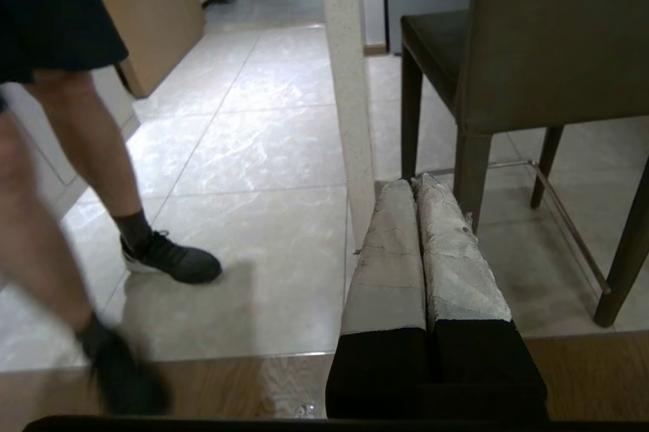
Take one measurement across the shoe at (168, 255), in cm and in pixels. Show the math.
True size ≈ 25.0 cm
Opposite edges: (121, 245), (221, 267)
Apparent size = √((221 − 121)² + (267 − 245)²) = 102 px
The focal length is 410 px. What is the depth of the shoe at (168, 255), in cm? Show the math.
Distance = focal length × true size / apparent size = 410 × 25.0 / 102 = 100.5 cm
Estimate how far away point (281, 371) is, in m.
0.866
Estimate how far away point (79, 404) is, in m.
0.828
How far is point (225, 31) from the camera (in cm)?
268.4
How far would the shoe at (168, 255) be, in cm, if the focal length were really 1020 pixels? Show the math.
Distance = focal length × true size / apparent size = 1020 × 25.0 / 102 = 250.0 cm
